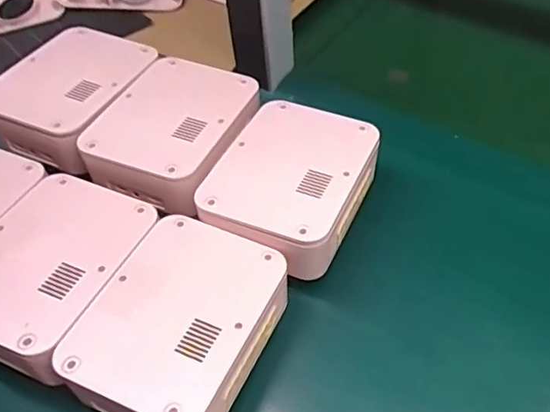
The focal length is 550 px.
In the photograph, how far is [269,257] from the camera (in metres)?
0.360

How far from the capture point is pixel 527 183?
45.6cm

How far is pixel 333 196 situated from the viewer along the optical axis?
0.370m

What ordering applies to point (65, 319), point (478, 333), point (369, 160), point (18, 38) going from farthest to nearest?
point (18, 38) > point (478, 333) > point (369, 160) > point (65, 319)

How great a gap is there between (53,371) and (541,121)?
43.6 cm

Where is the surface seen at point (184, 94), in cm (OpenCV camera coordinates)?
(-7.1, -8.9, 44.7)

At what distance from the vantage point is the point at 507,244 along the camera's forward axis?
0.449 m

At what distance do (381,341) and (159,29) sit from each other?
37.7 centimetres

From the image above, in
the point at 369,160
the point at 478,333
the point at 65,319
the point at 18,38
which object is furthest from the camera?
the point at 18,38

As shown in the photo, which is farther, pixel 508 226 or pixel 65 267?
pixel 508 226

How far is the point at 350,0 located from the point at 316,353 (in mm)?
397

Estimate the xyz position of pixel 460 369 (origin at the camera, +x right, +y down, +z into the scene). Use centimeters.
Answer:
(15.4, 13.6, 44.0)

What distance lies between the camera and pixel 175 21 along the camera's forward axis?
578 millimetres

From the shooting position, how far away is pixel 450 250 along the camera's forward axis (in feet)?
1.460

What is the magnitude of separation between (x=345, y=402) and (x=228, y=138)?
0.221 m

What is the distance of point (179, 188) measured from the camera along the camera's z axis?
39.1cm

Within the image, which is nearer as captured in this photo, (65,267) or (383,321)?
(65,267)

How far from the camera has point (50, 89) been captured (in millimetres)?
454

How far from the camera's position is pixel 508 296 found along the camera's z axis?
0.445 metres

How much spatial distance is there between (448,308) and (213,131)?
23.9cm

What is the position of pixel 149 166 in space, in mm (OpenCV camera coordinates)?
(-87, -27, 390)

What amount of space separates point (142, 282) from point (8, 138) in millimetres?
198
